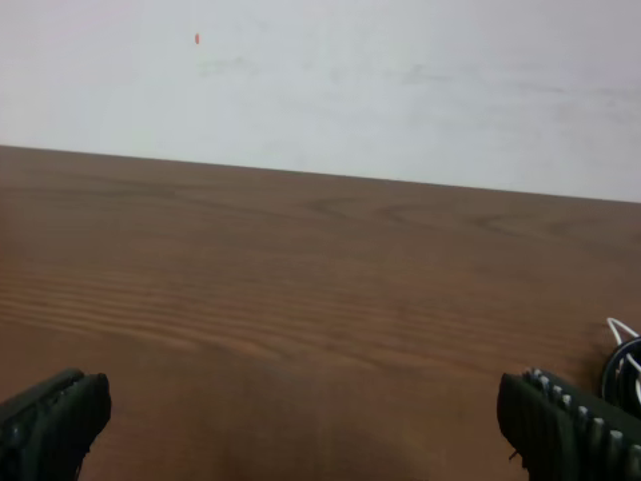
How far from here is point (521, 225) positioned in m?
0.536

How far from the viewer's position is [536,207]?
1.901 feet

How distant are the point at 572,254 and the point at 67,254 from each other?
0.531m

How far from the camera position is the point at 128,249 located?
43.0cm

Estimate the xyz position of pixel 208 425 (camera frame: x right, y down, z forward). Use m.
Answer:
(-0.071, 0.118, 0.272)

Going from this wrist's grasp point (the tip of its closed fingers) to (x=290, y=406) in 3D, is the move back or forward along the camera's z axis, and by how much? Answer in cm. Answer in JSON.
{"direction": "forward", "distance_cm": 19.4}

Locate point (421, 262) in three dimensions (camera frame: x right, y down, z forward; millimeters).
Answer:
(103, 23, 450)

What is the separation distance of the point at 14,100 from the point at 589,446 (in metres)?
0.753

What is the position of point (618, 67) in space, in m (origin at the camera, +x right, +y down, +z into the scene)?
(0.360, -0.209, 0.531)

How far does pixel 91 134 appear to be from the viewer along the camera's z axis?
618 mm

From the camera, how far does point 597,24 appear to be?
20.04 inches

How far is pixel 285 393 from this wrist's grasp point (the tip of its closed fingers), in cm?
21.6

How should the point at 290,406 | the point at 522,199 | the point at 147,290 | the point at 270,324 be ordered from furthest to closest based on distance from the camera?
the point at 522,199, the point at 147,290, the point at 270,324, the point at 290,406

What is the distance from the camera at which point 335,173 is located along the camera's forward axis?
24.61 inches

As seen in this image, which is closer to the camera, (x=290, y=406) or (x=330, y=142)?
(x=290, y=406)

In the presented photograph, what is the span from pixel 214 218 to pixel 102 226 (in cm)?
12.1

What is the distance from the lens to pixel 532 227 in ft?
1.742

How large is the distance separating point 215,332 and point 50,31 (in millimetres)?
486

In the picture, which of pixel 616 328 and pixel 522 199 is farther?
pixel 522 199

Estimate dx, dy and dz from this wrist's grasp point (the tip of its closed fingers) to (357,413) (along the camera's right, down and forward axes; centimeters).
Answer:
(2.8, 8.1, 19.4)

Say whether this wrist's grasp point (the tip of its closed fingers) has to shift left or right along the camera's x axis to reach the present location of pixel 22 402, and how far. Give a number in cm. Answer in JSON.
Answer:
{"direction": "left", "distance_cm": 4.5}

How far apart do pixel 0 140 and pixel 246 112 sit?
1.264 ft

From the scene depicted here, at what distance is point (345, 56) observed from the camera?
1.783ft

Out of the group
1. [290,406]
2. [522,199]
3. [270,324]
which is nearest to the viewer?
[290,406]

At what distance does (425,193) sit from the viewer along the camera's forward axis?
1.957 feet

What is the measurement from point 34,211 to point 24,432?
502 mm

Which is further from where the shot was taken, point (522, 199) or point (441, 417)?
point (522, 199)
